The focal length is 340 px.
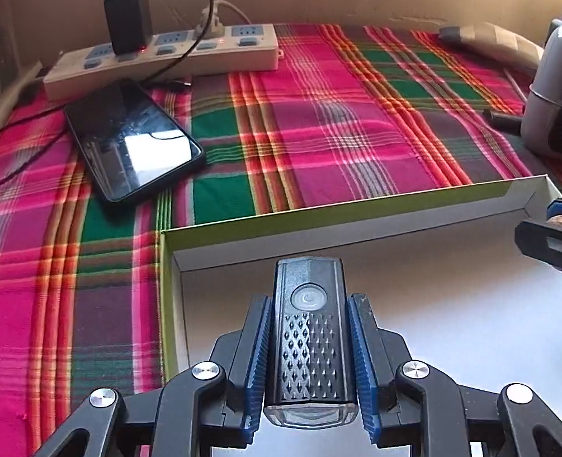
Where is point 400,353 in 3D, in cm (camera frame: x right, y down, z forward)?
(3.1, 3.4, 8.4)

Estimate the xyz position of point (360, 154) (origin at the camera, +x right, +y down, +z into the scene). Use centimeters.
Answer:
(5.7, -5.3, 23.8)

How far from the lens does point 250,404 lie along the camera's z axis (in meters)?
0.073

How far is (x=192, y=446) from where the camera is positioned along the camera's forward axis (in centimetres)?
5.6

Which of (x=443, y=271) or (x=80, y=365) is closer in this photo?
(x=80, y=365)

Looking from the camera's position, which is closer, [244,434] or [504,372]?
[244,434]

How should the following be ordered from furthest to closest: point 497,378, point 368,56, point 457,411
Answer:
point 368,56, point 497,378, point 457,411

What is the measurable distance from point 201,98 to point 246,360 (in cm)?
25.2

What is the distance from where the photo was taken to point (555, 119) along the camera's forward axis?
21.2 cm

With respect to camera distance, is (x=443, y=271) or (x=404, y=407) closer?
(x=404, y=407)

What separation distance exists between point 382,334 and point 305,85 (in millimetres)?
259

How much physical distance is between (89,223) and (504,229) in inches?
10.67

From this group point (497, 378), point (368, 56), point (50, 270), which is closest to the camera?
point (497, 378)

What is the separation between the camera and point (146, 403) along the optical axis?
0.073 meters

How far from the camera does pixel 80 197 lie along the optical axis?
0.683 feet

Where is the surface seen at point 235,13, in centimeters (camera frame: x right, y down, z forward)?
(-6.2, -26.6, 36.7)

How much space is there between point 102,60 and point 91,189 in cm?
17.2

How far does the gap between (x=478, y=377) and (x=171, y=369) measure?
0.142 meters

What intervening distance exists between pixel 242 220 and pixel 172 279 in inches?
1.66

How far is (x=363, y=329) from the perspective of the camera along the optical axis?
0.095 m

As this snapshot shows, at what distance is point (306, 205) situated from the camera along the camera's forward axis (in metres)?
0.205

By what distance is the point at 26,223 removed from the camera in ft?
0.635

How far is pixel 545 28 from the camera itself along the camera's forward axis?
0.440 m
